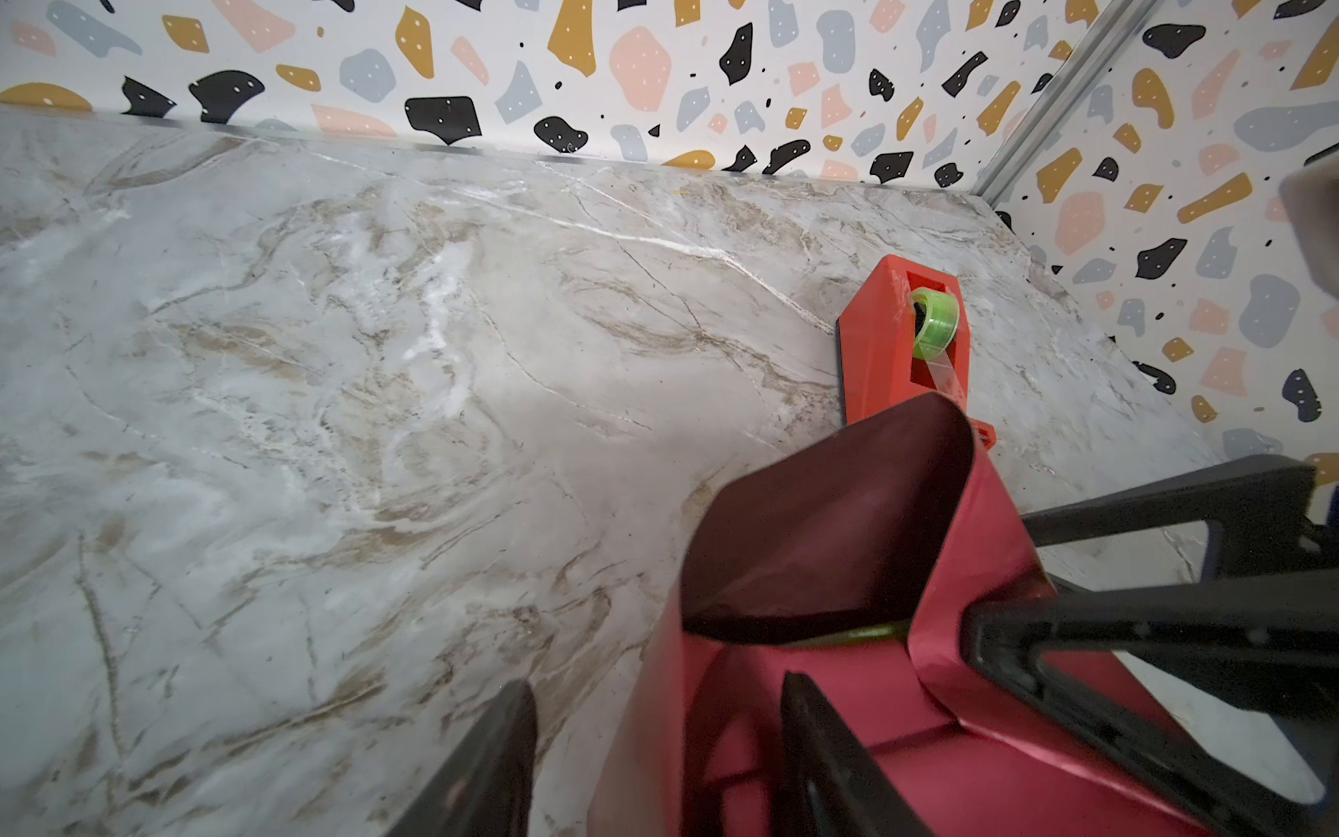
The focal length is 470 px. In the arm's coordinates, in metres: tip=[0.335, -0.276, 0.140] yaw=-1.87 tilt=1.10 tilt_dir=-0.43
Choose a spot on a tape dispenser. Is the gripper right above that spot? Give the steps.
Tape dispenser: pixel (905, 340)
Spot straight below the gripper: (581, 760)
Gap right in the image: about 0.178 m
Gap up in the image: about 0.203 m
Image right, in the arm's axes = (cos(yaw), sin(yaw)) = (cos(-1.87), sin(-1.87)) = (-0.295, -0.956)
Image up, in the arm's axes = (-sin(yaw), cos(yaw)) = (0.956, -0.295)
Move = gap right * image right + gap up * image up = 0.178 * (-0.295, -0.956) + 0.203 * (0.956, -0.295) = (0.142, -0.230) m
Goal = tip + move = (0.335, -0.276) + (0.142, -0.230) = (0.477, -0.506) m
Distance to move = sqrt(0.142^2 + (-0.230)^2) = 0.270 m
Lined up (within 0.02 m)? 0.270 >= 0.02, so no
